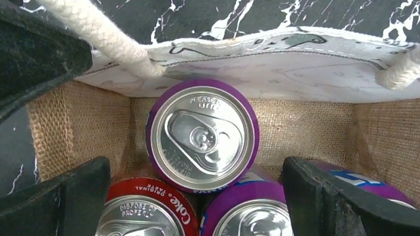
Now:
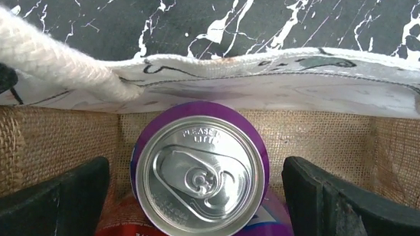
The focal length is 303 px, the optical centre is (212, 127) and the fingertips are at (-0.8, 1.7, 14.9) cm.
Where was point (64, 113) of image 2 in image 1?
[92, 89]
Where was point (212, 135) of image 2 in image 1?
[213, 103]
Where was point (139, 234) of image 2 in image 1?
[150, 185]
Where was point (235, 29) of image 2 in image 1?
[236, 28]
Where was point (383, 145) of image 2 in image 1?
[362, 131]
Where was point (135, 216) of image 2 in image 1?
[146, 174]
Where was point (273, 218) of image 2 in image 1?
[260, 178]
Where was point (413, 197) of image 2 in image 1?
[383, 171]
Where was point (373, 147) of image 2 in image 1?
[355, 136]
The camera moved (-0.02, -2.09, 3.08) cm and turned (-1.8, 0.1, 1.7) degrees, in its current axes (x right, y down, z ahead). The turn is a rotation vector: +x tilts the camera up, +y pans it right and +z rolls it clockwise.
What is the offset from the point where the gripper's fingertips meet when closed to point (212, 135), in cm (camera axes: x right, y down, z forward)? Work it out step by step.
In image 1: (213, 103)
Lens distortion: small
Corrected for the turn = (213, 103) rotated by (1.8, -0.1, -1.7) degrees = (212, 93)
Parallax in y = 93 - 135 = -42 px
Pixels from centre = 93 - 127 = -34 px
Depth = (focal length · move down - pixels from centre · move ahead) / parallax = (303 · (-2.09) - (-34) · 3.08) / (-42) = (-633.27 - (-104.72)) / (-42) = -528.55 / (-42) = 12.6 cm
Right of the camera = (x - centre x) · depth / focal length = (212 - 212) · 12.6 / 303 = 0.0 cm
Down from the camera = (y - centre y) · depth / focal length = (135 - 127) · 12.6 / 303 = 0.3 cm
From the fingertips = (right, down, depth) - fingertips = (0.0, 0.3, 12.6) - (-0.8, 1.7, 14.9) = (0.8, -1.4, -2.3) cm
Would the fingertips close on that exact spot? no
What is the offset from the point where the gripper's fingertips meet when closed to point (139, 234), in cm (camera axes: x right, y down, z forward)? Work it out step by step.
In image 1: (150, 185)
Lens distortion: small
Corrected for the turn = (150, 185) rotated by (1.8, -0.1, -1.7) degrees = (151, 177)
Parallax in y = 177 - 234 = -57 px
Pixels from centre = 177 - 127 = 50 px
Depth = (focal length · move down - pixels from centre · move ahead) / parallax = (303 · (-2.09) - 50 · 3.08) / (-57) = (-633.27 - 154) / (-57) = -787.27 / (-57) = 13.8 cm
Right of the camera = (x - centre x) · depth / focal length = (139 - 212) · 13.8 / 303 = -3.3 cm
Down from the camera = (y - centre y) · depth / focal length = (234 - 127) · 13.8 / 303 = 4.9 cm
From the fingertips = (right, down, depth) - fingertips = (-3.3, 4.9, 13.8) - (-0.8, 1.7, 14.9) = (-2.5, 3.2, -1.1) cm
Would the fingertips close on that exact spot? maybe
